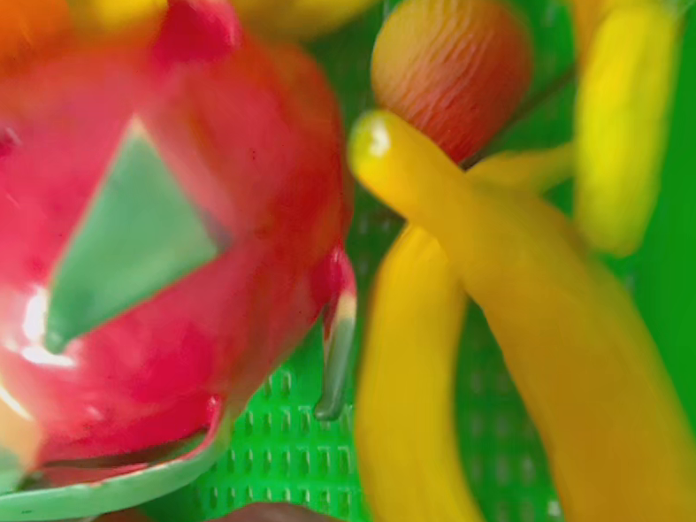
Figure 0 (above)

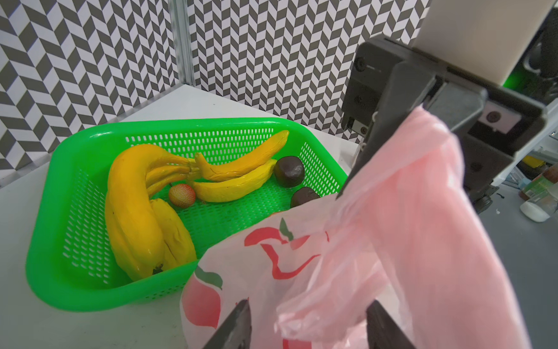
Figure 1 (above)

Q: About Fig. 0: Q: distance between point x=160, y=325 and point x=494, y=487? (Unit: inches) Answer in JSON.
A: {"value_in": 4.2}
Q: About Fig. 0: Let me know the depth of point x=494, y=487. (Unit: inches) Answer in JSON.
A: {"value_in": 6.6}
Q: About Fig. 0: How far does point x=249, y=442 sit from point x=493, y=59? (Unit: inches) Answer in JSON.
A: {"value_in": 4.8}
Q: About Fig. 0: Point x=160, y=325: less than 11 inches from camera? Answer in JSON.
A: {"value": true}
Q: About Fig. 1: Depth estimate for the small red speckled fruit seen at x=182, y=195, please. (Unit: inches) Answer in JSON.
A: {"value_in": 13.9}
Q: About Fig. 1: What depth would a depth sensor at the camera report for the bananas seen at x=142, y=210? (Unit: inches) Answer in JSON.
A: {"value_in": 9.8}
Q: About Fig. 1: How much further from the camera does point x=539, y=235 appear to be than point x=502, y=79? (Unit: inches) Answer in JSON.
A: {"value_in": 14.9}
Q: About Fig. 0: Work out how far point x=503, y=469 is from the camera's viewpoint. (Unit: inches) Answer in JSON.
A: {"value_in": 6.6}
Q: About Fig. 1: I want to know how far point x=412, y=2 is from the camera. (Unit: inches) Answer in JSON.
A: {"value_in": 18.8}
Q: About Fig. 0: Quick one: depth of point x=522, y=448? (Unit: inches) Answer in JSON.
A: {"value_in": 6.6}
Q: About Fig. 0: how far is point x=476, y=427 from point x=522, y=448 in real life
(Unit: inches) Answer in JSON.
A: {"value_in": 0.5}
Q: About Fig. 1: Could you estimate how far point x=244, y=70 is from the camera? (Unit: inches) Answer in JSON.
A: {"value_in": 26.6}
